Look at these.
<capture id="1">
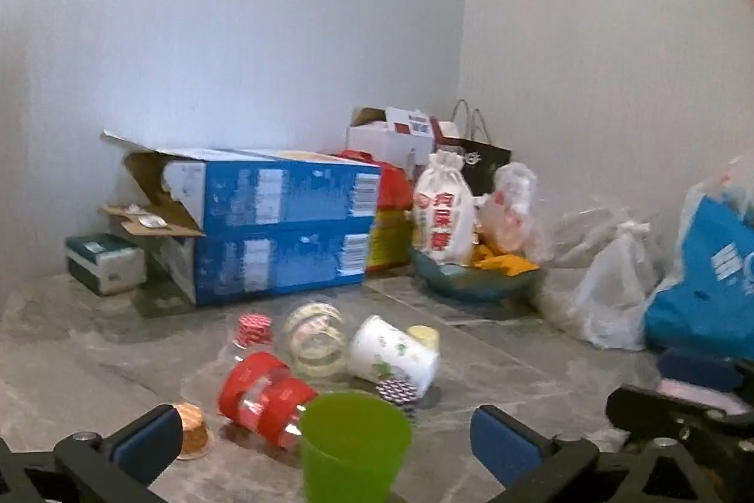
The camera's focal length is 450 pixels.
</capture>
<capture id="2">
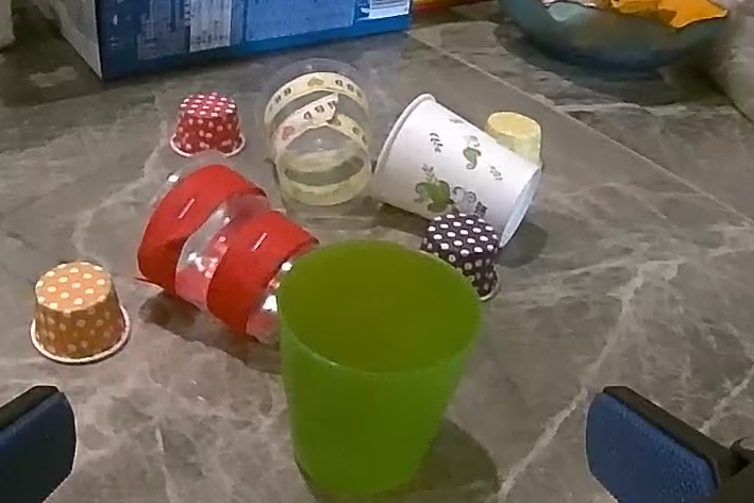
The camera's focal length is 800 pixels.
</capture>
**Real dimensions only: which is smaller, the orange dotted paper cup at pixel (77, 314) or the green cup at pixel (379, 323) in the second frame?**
orange dotted paper cup

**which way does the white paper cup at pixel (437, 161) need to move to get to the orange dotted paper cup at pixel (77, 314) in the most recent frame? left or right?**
left

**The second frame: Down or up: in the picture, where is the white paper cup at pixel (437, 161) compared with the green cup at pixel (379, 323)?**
up

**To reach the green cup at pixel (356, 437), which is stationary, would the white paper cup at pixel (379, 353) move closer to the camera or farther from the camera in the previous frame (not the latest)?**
closer

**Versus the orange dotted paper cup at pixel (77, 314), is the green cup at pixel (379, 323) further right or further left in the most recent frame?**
right

